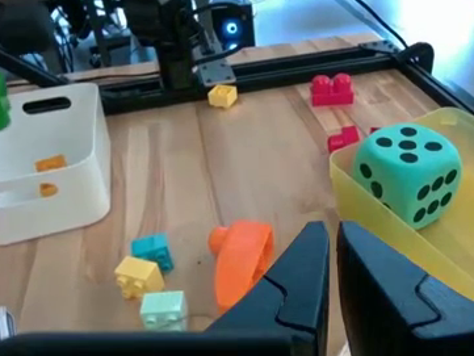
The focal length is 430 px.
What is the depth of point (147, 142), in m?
0.582
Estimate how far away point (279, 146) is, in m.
0.564
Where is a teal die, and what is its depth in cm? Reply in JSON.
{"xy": [407, 162], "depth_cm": 39.0}
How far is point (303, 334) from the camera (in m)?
0.057
